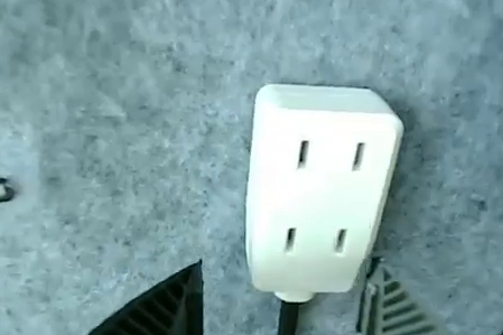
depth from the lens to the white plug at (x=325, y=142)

106 millimeters

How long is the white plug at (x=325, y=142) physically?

51 millimeters

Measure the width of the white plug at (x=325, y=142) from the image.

32 millimeters

